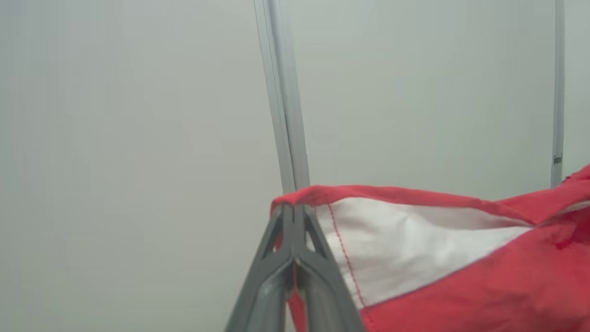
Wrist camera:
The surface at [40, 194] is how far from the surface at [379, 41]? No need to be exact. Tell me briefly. approx 0.73 m
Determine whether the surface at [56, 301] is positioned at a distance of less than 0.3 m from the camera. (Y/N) N.
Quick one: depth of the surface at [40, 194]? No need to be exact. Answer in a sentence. The camera is 0.46 m from the surface at [40, 194].
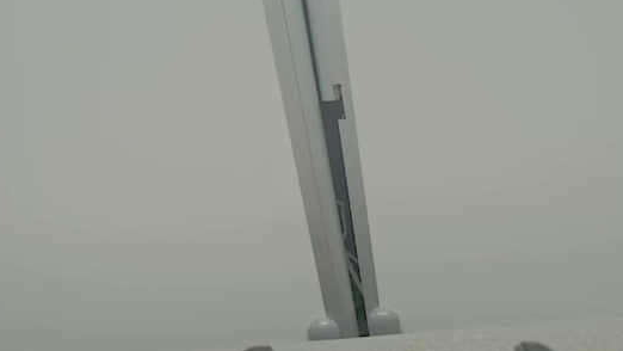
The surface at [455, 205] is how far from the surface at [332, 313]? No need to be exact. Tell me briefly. approx 0.20 m
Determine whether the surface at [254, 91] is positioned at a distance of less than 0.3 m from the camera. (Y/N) N.
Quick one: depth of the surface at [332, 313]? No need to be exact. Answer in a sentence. The camera is 0.71 m from the surface at [332, 313].
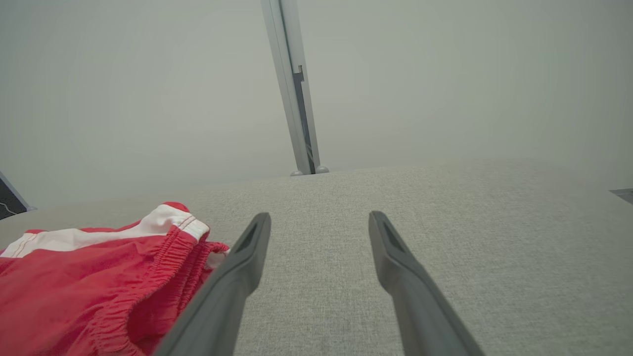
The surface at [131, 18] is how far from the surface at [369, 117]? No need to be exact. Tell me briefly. approx 0.59 m
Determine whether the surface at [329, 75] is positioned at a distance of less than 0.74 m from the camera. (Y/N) Y.
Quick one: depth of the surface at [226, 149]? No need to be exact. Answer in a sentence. The camera is 0.68 m from the surface at [226, 149].
